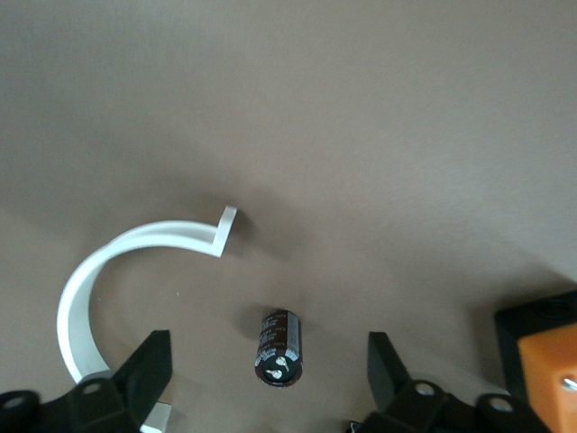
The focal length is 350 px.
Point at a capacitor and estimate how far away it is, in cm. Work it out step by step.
Pixel: (279, 355)
Opposite edges: (279, 310), (279, 386)
Apparent size = 386 - 310 = 76 px
Actual size ~ 4.9 cm
Distance = focal length * actual size / apparent size = 350 * 4.9 / 76 = 22.6 cm
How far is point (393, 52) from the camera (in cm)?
20.4
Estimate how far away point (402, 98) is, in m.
0.21
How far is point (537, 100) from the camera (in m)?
0.21
